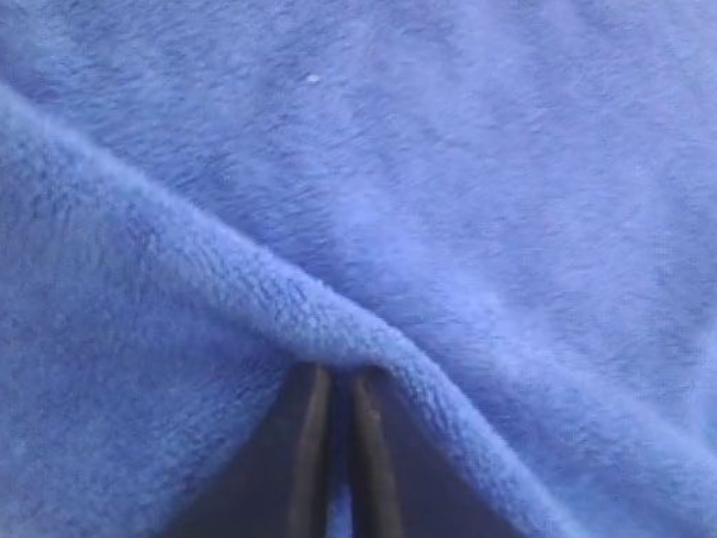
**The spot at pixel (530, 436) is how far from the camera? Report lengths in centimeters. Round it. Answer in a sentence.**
I'd estimate 13 cm.

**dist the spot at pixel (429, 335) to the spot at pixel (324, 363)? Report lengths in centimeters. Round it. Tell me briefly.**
Approximately 2 cm.

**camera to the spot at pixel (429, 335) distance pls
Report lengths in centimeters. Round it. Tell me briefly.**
Maybe 12 cm.

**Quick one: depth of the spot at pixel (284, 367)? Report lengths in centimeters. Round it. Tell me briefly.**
Roughly 12 cm.

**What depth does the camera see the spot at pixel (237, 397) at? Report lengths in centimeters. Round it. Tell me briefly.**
Close to 11 cm.

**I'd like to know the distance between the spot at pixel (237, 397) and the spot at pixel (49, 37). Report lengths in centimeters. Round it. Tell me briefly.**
About 7 cm.

